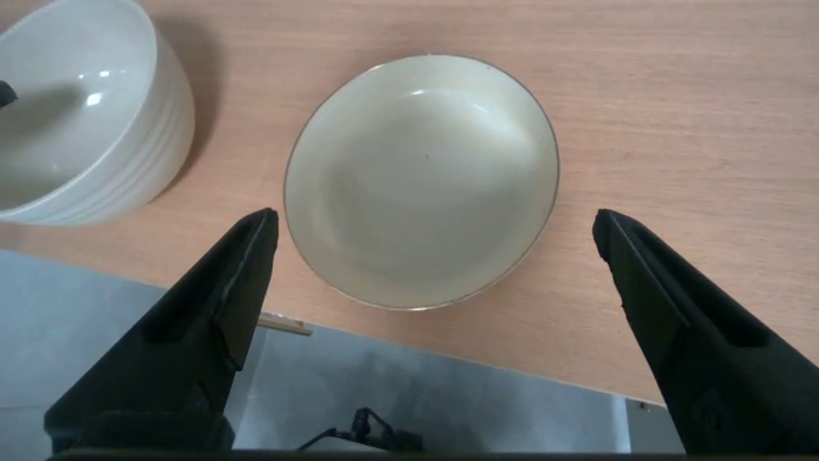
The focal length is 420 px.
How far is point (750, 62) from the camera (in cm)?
21.8
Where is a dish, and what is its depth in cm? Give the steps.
Location: (422, 179)
Endpoints: (284, 183), (558, 183)
Apparent size = 558 - 284 = 274 px
Real size ~ 14.7 cm
Depth = focal length * real size / apparent size = 420 * 14.7 / 274 = 22.5 cm
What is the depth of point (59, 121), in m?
0.281
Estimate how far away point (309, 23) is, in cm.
30.2
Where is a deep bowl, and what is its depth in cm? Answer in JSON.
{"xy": [77, 115], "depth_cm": 28.6}
